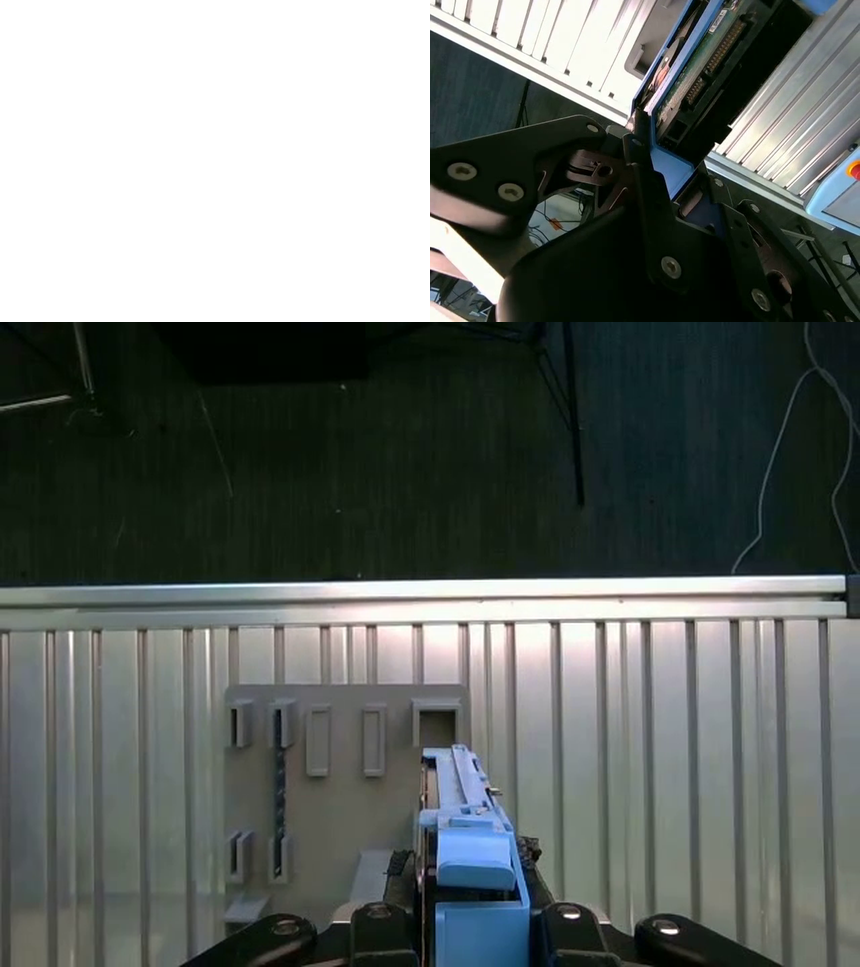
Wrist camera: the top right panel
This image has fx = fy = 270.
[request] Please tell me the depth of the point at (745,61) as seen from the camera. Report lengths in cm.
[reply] ~10.9 cm
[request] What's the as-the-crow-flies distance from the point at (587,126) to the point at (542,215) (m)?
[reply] ~1.513 m
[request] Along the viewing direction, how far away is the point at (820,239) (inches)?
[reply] ~68.2 in
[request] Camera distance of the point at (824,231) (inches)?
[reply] ~66.5 in
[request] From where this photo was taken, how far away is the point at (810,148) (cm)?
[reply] ~49.7 cm
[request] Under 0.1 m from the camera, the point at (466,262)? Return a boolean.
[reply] True
